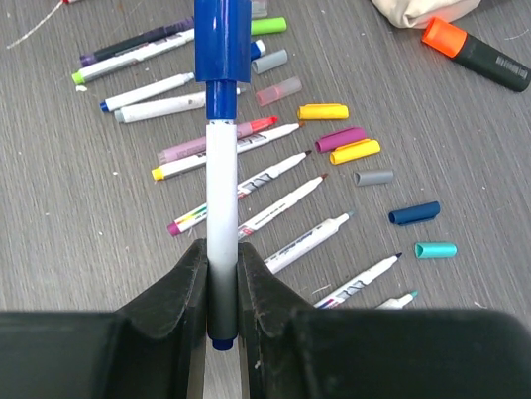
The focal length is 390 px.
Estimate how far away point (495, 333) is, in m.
0.03
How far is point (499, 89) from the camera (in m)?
0.36
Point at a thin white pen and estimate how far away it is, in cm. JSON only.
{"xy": [222, 169], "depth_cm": 11.3}
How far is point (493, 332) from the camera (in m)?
0.03
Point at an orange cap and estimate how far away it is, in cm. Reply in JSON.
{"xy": [445, 37], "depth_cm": 34.9}
